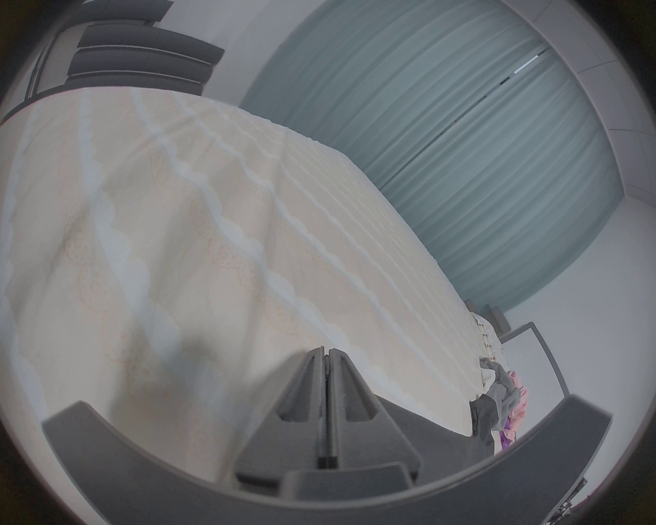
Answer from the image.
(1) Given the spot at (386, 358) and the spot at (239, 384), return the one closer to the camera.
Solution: the spot at (239, 384)
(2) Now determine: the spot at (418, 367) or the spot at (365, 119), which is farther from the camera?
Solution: the spot at (365, 119)
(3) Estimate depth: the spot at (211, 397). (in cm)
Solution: 5.8 cm
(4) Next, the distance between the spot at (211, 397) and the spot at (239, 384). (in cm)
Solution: 1.5 cm
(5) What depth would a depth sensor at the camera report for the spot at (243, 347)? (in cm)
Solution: 8.3 cm
